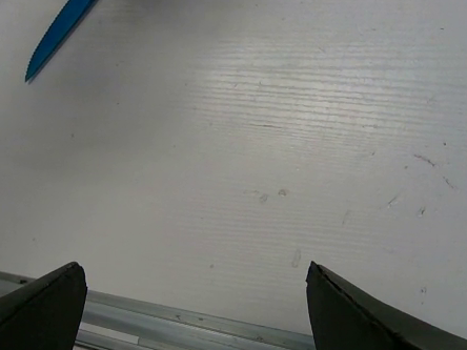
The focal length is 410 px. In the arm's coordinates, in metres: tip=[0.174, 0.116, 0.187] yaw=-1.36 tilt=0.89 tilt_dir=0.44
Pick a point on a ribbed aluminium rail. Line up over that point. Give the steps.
Ribbed aluminium rail: at (191, 331)
Where the gripper would land: (267, 241)
Gap right in the picture ≈ -0.064 m
Gap up in the picture ≈ -0.077 m
Picture right, in the arm's axes = (cos(yaw), sin(yaw)) = (cos(-1.36), sin(-1.36)) = (0.209, -0.978)
Picture up, in the arm's axes = (-sin(yaw), cos(yaw)) = (0.978, 0.209)
Move = gap right × picture right + gap up × picture up = -0.064 × (0.209, -0.978) + (-0.077) × (0.978, 0.209) = (-0.089, 0.046) m
Target = tip + move = (0.174, 0.116) + (-0.089, 0.046) = (0.085, 0.162) m
Length of the move = √((-0.089)² + 0.046²) = 0.100 m
Already lined up (within 0.02 m)? 0.100 ≥ 0.02, so no
